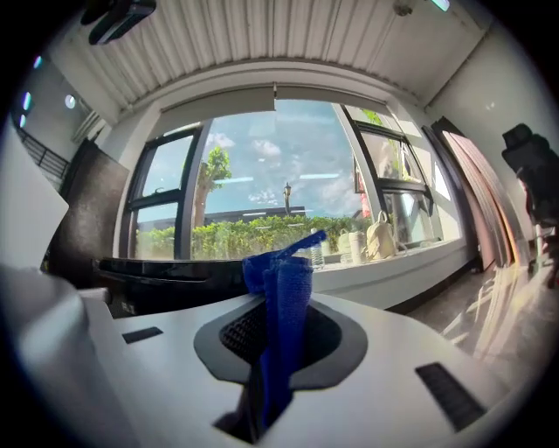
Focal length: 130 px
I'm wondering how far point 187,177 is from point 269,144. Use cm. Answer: 82.9 centimeters
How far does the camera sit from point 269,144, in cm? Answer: 117.5 centimeters
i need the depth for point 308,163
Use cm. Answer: 116.0 centimeters
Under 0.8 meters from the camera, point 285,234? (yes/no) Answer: no
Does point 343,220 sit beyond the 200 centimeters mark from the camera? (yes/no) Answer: no
